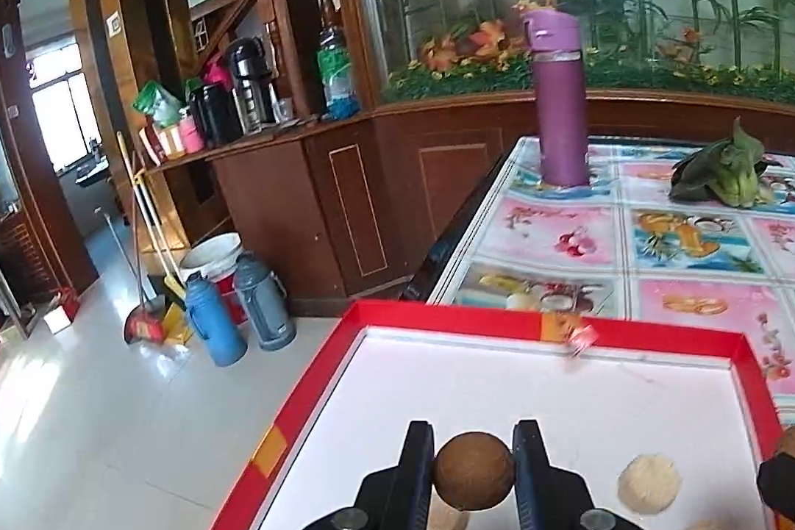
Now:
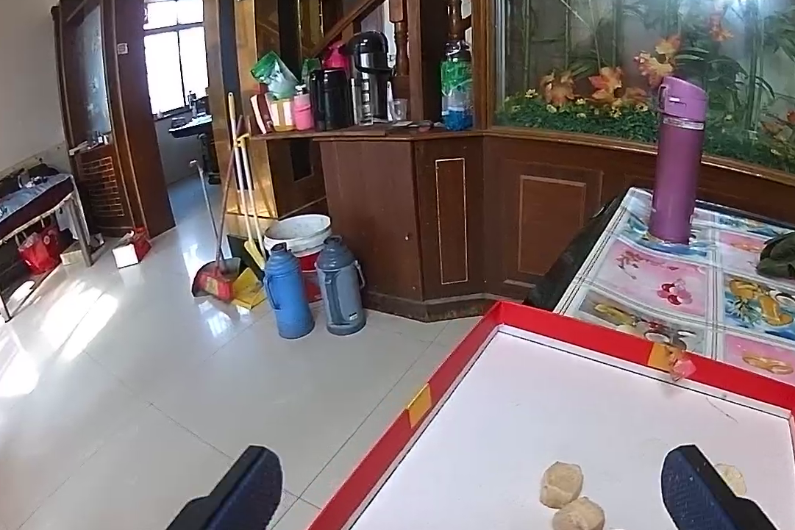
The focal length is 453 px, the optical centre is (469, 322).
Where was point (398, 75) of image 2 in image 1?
[279, 76]
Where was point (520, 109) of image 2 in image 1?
[405, 82]
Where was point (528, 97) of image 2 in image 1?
[411, 69]
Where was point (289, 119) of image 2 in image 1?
[179, 145]
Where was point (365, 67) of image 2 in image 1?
[244, 76]
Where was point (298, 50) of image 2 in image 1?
[178, 73]
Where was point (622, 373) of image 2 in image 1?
[512, 356]
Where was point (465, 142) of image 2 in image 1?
[356, 128]
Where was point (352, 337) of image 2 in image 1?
[285, 350]
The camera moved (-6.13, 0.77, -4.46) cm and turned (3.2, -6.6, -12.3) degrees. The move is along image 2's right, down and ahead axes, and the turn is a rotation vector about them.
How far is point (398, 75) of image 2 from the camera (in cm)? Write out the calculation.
Same point in image 1: (279, 76)
Lens distortion: too large to triangulate
Depth ≈ 153.0 cm
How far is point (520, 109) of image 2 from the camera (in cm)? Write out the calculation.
Same point in image 1: (405, 82)
Lens distortion: too large to triangulate
Depth ≈ 141.2 cm
